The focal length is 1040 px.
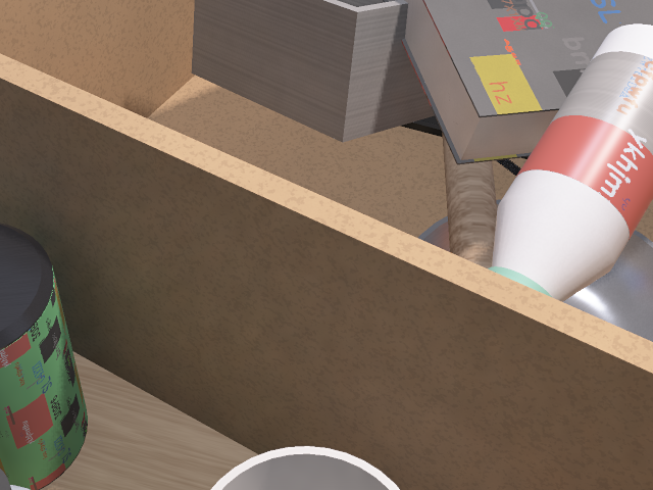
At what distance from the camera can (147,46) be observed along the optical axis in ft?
1.98

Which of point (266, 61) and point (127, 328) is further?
point (266, 61)

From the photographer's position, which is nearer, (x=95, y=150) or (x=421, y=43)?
(x=95, y=150)

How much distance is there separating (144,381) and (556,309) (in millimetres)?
237

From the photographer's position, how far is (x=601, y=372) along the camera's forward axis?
0.32 meters

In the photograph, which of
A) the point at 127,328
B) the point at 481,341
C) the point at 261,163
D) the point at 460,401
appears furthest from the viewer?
the point at 261,163

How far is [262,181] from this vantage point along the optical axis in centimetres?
36.1

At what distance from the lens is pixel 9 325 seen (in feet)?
1.28

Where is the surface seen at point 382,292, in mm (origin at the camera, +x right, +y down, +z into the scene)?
(19, 16, 355)

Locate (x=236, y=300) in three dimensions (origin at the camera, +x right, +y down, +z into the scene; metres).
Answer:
(-0.035, 0.022, 0.407)

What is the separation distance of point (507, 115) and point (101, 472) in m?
0.24

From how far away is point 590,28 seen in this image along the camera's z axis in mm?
473

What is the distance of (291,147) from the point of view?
62.1cm

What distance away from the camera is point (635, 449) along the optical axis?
13.29 inches

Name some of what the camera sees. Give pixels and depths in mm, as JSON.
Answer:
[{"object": "bottle", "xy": [601, 160], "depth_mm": 384}]

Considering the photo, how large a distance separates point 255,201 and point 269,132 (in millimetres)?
276

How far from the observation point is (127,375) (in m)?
0.50

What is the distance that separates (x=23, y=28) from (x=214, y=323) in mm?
187
